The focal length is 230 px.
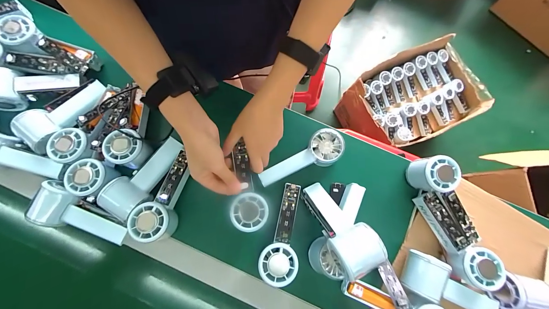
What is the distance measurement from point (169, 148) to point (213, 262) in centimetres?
21.4

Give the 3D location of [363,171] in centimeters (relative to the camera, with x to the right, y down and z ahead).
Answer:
(18.2, 3.6, 47.2)

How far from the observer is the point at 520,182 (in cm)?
76.9

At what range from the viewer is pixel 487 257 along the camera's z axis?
1.134 feet

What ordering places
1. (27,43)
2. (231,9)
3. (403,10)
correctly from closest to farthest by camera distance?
(231,9), (27,43), (403,10)

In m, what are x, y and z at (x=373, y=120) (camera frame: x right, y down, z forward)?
(0.386, -0.131, 0.900)

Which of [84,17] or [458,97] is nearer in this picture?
[84,17]

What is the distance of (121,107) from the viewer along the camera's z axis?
0.394 meters

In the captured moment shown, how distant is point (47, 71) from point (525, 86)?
205.4 centimetres

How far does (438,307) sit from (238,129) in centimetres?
39.1

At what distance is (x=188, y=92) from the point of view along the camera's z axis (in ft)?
1.022

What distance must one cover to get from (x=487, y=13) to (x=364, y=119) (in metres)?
1.128

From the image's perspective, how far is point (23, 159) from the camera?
38.5 centimetres

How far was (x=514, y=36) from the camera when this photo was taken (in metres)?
1.317

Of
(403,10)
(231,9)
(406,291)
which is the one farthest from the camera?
(403,10)

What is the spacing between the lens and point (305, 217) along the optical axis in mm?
413

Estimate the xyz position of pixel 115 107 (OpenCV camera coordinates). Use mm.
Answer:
(-270, -80, 393)

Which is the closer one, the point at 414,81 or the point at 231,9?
the point at 231,9

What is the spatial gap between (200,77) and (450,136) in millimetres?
1336

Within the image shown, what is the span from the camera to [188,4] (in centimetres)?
30.4

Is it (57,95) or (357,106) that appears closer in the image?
(57,95)

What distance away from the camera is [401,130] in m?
0.964

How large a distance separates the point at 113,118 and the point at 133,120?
1.23 inches
